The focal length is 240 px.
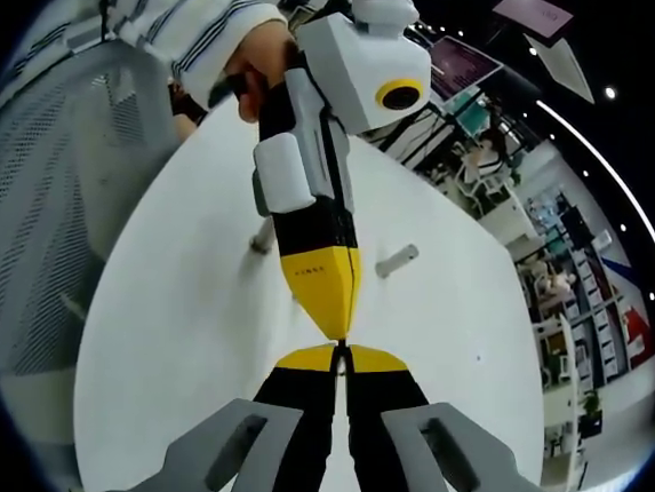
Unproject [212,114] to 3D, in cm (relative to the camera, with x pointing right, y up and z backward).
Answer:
(-18.9, 21.0, -31.9)

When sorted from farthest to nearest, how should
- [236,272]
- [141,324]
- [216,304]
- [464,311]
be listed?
1. [464,311]
2. [236,272]
3. [216,304]
4. [141,324]

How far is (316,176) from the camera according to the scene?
0.096 metres

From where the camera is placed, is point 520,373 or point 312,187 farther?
point 520,373

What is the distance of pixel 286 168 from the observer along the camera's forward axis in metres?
0.091

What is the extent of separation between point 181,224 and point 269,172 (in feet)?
0.594

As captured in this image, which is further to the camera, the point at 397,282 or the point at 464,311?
the point at 464,311

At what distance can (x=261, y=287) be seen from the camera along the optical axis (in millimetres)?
238

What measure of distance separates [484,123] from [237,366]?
1961 millimetres

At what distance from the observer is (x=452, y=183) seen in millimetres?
2422

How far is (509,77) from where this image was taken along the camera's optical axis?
1.081m

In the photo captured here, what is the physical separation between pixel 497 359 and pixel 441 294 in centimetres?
25.3

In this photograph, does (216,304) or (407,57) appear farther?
(216,304)

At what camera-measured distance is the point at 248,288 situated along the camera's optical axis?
0.230 meters

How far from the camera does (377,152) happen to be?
21.78 inches

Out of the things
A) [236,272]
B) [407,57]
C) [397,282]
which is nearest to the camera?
[407,57]

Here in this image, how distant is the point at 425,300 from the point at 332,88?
1.156 ft

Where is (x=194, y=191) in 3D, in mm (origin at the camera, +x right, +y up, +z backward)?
(-154, 62, -246)

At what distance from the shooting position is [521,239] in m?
2.797

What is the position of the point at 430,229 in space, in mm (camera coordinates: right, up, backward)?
(226, 36, -499)

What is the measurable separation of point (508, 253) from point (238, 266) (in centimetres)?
109.3

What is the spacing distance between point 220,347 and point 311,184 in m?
0.171

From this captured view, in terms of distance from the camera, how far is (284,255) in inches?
4.10
